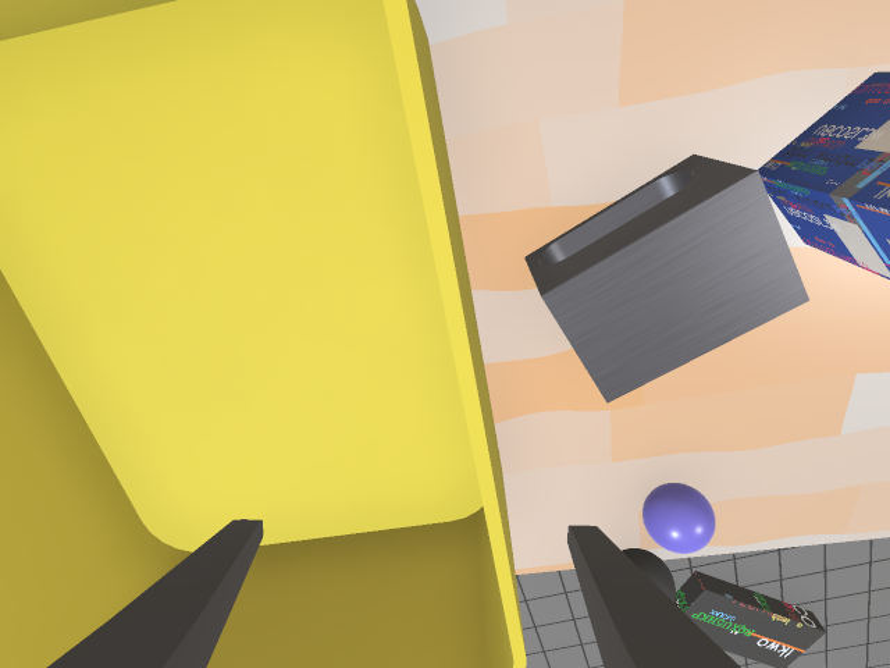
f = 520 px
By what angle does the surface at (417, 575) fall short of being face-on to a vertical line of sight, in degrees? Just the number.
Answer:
90
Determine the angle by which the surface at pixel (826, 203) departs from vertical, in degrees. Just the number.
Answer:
0
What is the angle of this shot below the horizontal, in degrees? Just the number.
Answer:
65
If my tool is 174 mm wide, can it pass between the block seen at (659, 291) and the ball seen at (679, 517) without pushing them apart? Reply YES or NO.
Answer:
NO
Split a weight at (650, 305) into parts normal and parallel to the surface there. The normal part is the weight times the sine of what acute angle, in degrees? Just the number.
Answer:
90
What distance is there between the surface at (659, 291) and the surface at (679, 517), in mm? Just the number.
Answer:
151
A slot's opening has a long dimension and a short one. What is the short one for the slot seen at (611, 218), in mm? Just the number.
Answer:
28
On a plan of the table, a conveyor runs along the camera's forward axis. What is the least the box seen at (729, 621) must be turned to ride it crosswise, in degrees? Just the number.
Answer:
24
